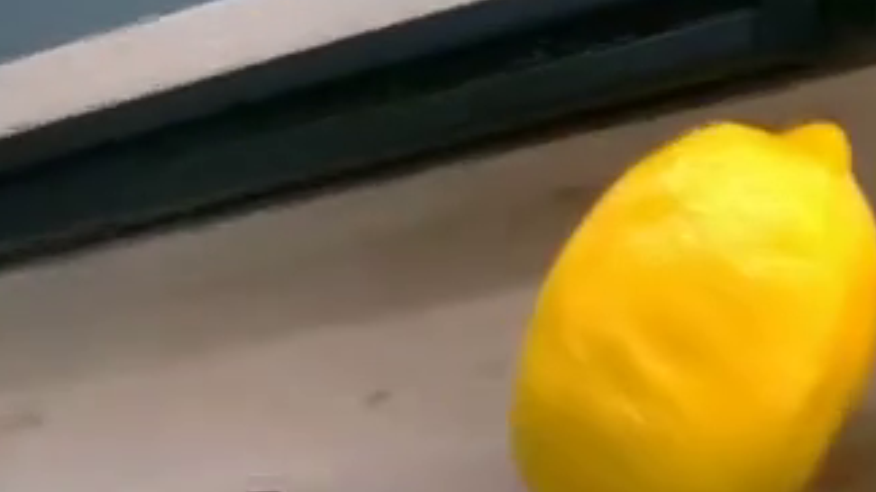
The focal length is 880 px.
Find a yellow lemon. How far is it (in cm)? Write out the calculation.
Location: (701, 341)
Endpoints: (557, 259), (840, 423)
Apparent span = √((840 - 557)² + (423 - 259)²) = 327 px
Actual span ≈ 4.4 cm
Distance = focal length × actual span / apparent span = 880 × 4.4 / 327 = 11.8 cm
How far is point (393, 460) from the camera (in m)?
0.167
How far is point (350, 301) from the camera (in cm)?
16.9
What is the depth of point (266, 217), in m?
0.173
